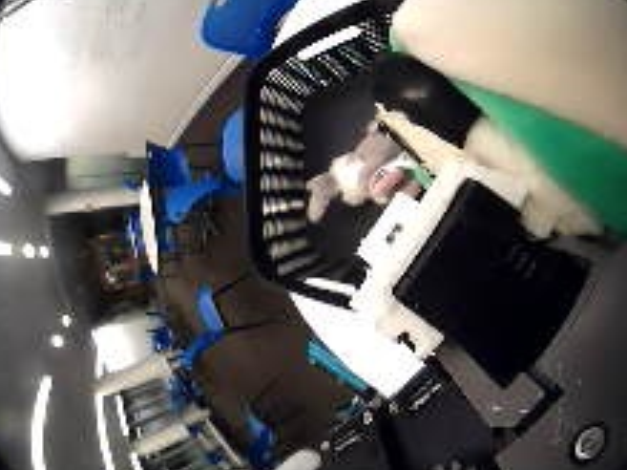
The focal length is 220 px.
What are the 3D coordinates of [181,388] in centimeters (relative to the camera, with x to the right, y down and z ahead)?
(-350.6, 402.5, 435.5)

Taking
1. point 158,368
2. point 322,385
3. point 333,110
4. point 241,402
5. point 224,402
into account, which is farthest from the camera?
point 158,368

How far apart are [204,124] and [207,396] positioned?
21.157ft

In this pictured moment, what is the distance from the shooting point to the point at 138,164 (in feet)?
11.71

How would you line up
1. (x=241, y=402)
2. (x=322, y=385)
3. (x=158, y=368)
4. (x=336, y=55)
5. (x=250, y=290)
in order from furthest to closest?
(x=158, y=368) > (x=241, y=402) > (x=250, y=290) > (x=322, y=385) > (x=336, y=55)

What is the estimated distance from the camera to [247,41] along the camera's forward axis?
66.9 cm

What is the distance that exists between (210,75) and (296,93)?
3043 mm

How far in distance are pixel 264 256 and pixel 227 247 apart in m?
2.28

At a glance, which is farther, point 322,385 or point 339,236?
point 322,385

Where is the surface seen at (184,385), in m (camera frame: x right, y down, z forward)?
(-3.419, 3.938, 4.402)

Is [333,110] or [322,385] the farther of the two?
[322,385]

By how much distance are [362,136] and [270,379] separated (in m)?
2.83

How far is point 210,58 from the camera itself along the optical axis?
6.666ft

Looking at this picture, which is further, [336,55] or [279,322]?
[279,322]

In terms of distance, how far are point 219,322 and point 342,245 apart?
68.00 inches

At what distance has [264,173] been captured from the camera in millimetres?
360

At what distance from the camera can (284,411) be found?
7.379ft

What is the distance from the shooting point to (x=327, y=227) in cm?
40.6

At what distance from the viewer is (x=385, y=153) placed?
0.22 metres

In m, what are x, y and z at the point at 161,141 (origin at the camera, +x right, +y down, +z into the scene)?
(-2.912, -1.743, 3.375)

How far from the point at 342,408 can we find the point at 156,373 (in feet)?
22.42

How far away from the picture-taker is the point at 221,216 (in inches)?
96.57

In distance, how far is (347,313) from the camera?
0.41m
